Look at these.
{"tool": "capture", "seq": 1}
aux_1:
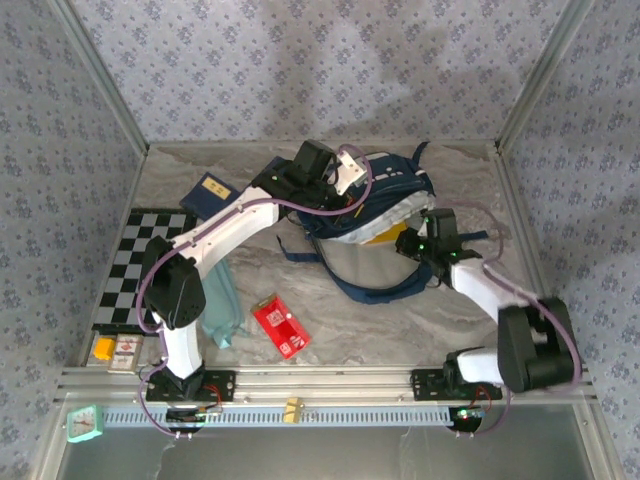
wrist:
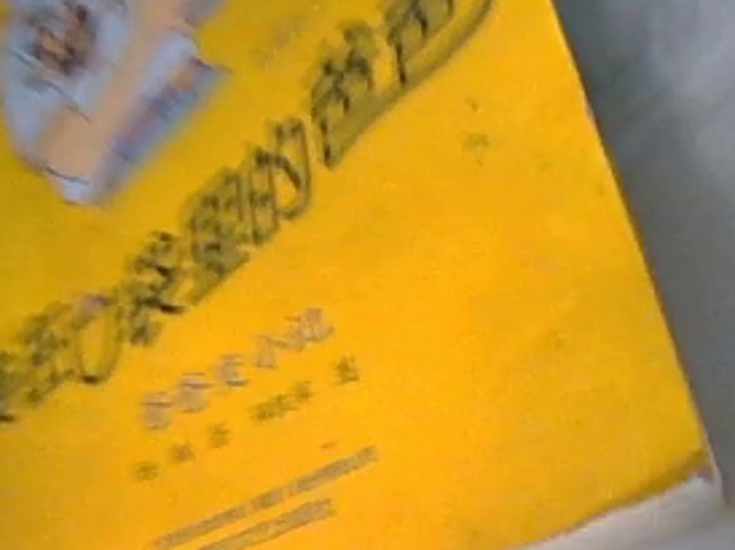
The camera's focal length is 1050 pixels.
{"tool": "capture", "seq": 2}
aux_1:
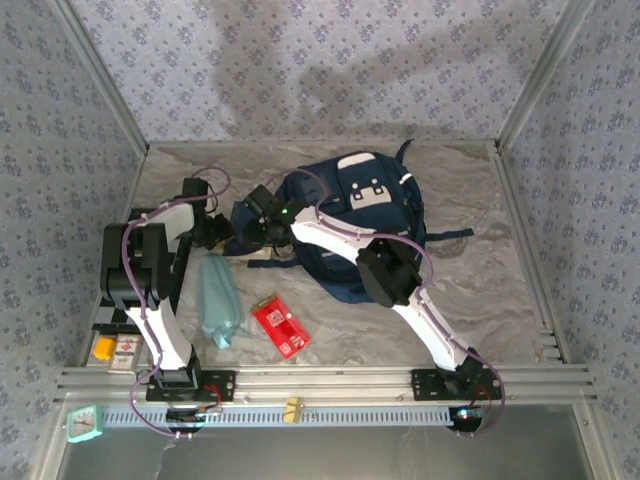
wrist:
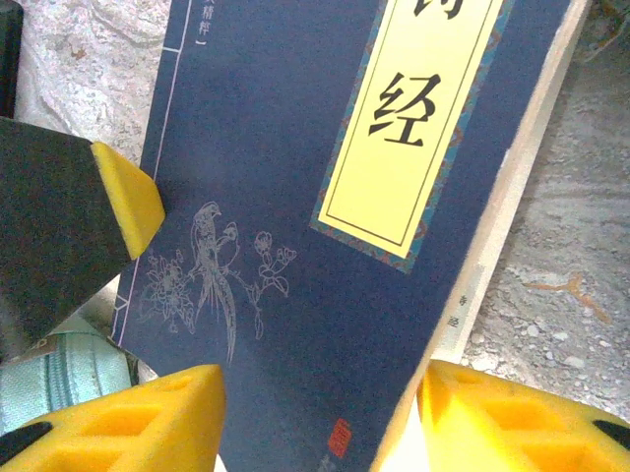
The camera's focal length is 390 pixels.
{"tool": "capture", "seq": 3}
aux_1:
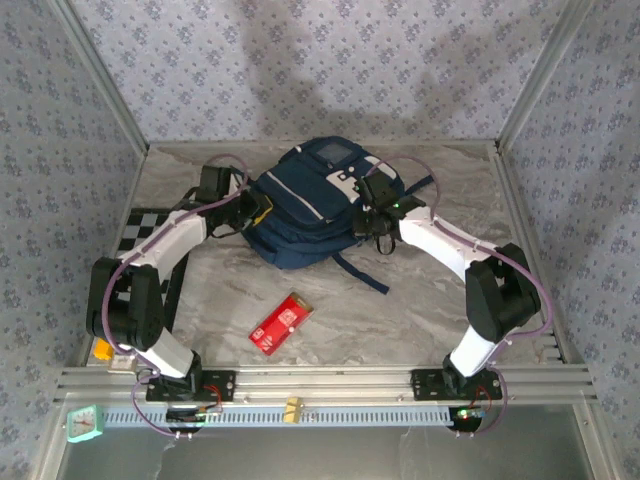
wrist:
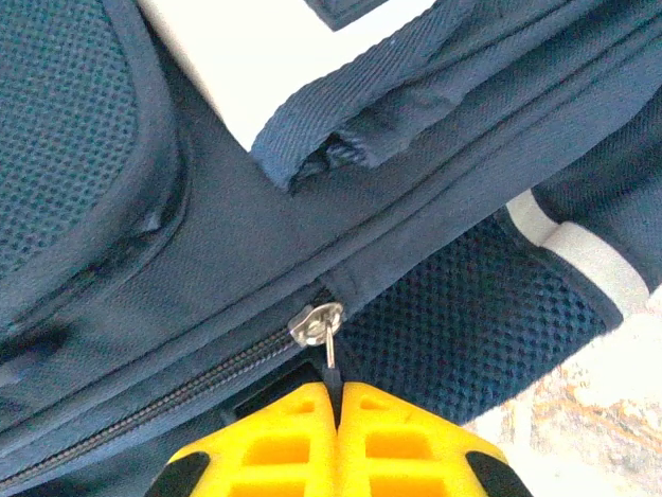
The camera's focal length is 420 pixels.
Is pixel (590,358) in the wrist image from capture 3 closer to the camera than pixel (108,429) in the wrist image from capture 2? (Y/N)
N
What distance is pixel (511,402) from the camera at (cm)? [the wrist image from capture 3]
18.3 centimetres
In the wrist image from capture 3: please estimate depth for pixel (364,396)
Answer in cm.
8.4 centimetres
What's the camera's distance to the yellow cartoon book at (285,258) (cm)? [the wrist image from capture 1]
15.5 centimetres
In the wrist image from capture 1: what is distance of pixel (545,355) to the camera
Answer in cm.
12.7 centimetres
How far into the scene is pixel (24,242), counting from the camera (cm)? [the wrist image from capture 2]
8.3 centimetres
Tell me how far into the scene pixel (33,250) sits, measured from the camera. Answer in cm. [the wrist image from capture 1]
19.0 centimetres
